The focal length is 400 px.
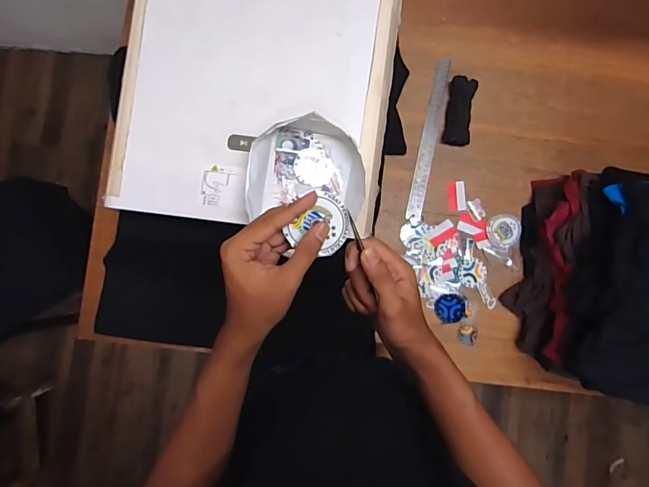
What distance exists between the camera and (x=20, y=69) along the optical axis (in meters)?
1.603

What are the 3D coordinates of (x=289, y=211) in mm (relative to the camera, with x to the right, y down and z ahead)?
(-32, -29, 362)

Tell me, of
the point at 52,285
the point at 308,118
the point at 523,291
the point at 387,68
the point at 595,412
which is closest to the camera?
the point at 308,118

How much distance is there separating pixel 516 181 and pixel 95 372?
1.561 meters

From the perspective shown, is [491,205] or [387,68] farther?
[491,205]

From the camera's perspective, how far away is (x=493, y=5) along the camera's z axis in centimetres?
78.7

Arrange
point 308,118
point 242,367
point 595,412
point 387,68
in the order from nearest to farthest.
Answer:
point 242,367 → point 308,118 → point 387,68 → point 595,412

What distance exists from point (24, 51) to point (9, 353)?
3.923ft

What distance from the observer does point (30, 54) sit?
5.238ft

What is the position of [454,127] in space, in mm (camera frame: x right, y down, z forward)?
(245, -220, 751)

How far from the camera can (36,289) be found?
1112 millimetres

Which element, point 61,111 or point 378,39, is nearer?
point 378,39

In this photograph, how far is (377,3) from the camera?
60.5 centimetres

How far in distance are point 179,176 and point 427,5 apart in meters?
0.601

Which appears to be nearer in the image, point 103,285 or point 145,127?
point 145,127

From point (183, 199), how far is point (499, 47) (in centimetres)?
67.1

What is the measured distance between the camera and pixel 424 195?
2.497ft

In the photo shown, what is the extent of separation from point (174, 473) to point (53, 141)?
1.665m

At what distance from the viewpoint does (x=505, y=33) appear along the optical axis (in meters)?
0.785

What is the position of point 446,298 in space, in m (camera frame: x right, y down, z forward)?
(0.229, 0.102, 0.742)

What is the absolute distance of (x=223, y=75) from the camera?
0.604 meters

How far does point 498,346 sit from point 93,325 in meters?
0.755

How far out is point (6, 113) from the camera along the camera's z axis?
1611 mm
